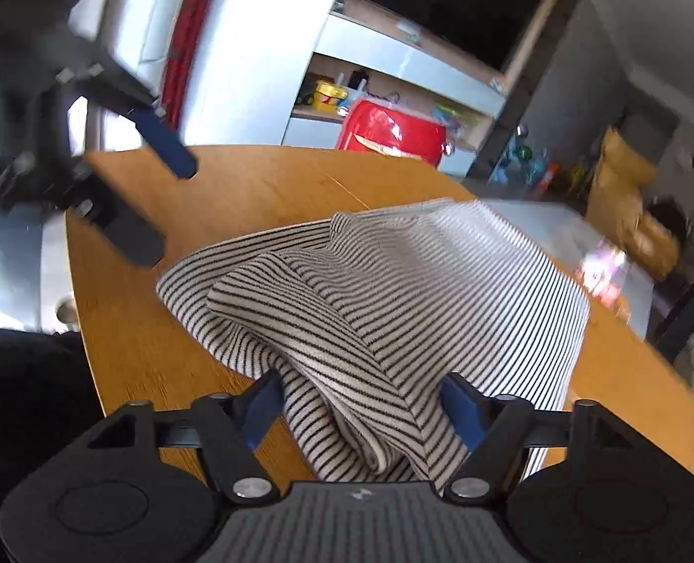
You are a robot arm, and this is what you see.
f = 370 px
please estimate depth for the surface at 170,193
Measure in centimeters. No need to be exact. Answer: 26 centimeters.
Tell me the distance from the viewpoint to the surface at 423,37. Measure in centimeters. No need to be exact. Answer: 181 centimeters.
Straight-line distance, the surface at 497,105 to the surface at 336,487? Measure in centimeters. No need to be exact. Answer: 294 centimeters.
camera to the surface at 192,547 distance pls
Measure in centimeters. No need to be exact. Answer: 4 centimeters.
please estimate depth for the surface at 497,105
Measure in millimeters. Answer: 2403 millimeters.
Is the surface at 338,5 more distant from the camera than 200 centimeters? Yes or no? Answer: No.
